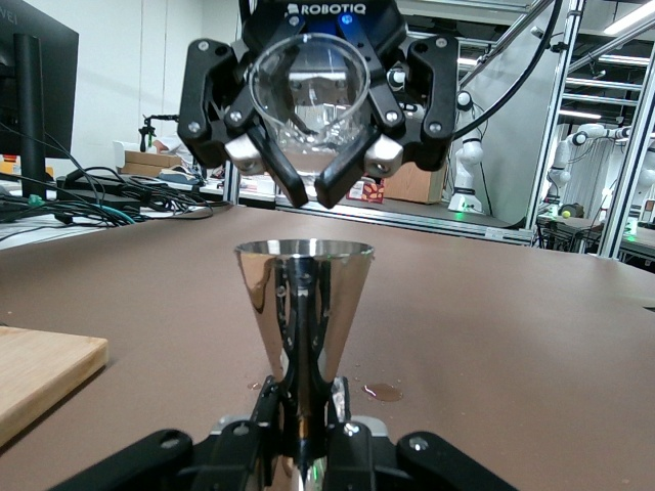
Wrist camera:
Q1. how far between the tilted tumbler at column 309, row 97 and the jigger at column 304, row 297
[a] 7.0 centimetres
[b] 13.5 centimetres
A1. [b] 13.5 centimetres

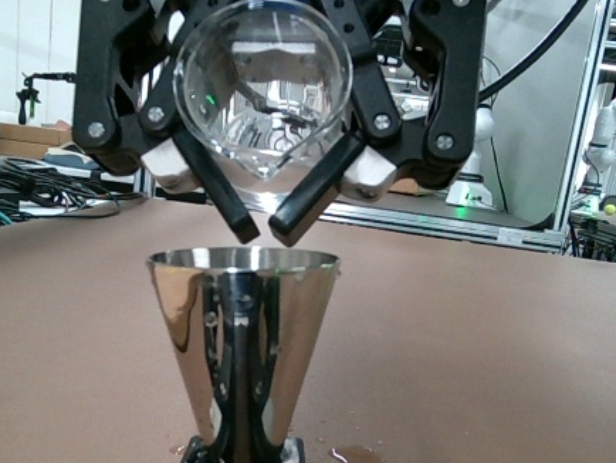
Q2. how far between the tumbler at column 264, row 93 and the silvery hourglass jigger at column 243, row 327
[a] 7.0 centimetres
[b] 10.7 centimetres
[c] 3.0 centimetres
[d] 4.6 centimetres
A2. [b] 10.7 centimetres

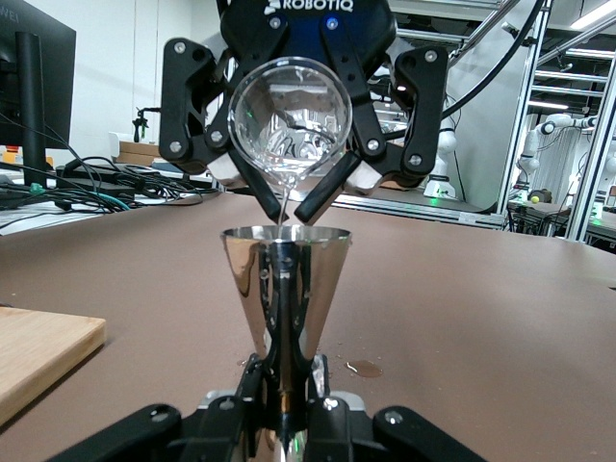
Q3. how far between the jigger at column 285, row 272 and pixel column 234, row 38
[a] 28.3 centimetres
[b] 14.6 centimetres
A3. [b] 14.6 centimetres

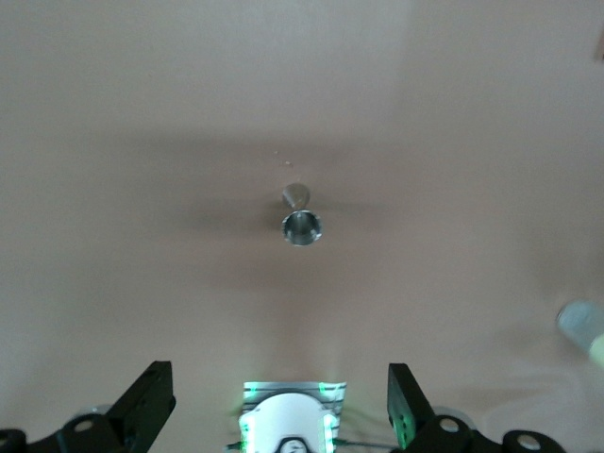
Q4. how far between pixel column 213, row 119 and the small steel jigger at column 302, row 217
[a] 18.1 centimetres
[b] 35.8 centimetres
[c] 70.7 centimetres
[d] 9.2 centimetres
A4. [a] 18.1 centimetres

